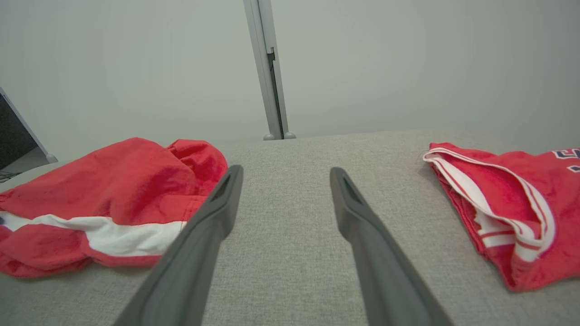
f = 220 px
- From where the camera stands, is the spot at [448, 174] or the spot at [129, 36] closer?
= spot at [448, 174]
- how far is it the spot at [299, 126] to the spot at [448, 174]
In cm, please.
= 50.3
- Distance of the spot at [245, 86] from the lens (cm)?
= 65.5
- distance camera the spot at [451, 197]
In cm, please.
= 23.5
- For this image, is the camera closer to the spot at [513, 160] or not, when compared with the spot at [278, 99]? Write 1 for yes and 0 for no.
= 1
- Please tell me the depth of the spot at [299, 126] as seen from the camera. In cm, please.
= 70.7
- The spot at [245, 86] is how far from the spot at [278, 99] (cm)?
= 10.4
